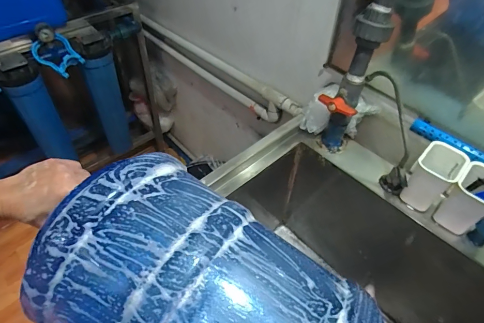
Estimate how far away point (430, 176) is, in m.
0.598
